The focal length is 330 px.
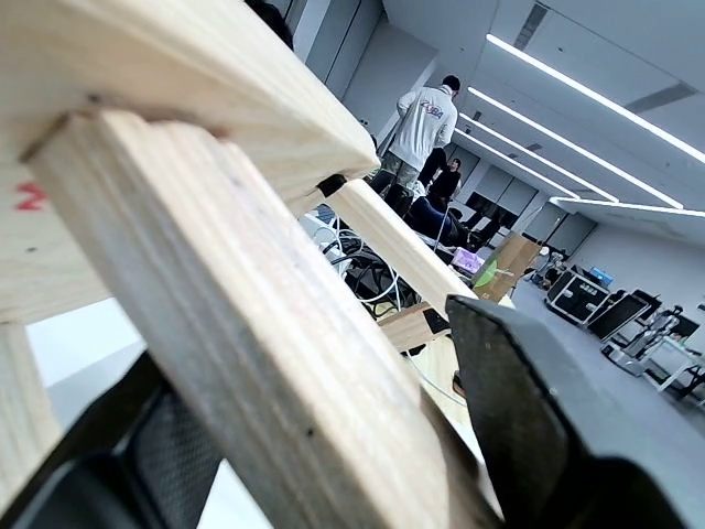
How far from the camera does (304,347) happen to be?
0.06 metres

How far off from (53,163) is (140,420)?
1.90 inches

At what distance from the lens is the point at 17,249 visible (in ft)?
0.28

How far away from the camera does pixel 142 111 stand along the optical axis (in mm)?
63

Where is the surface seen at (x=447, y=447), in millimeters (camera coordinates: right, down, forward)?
(19, 33, 67)

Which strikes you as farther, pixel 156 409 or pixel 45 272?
pixel 45 272

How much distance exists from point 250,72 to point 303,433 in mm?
73

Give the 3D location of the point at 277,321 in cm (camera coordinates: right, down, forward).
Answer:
(-1.4, 0.7, 6.1)

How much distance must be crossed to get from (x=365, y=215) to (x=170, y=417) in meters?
0.20

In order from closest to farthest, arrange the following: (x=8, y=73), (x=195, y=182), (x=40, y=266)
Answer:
(x=8, y=73), (x=195, y=182), (x=40, y=266)

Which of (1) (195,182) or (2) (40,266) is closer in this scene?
(1) (195,182)

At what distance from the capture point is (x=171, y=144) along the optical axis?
0.211 feet

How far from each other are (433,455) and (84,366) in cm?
29.9

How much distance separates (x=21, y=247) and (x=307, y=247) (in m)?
0.08

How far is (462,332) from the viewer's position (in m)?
0.08

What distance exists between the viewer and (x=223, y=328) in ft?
0.19

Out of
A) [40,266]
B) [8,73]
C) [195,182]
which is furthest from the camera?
[40,266]

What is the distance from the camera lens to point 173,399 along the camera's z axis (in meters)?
0.06

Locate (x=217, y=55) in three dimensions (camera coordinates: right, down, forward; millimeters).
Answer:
(-26, -43, 63)

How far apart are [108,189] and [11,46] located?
0.90 inches

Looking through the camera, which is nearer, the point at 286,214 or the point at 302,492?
the point at 302,492

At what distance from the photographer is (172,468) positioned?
0.203 ft

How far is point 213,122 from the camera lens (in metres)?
0.07
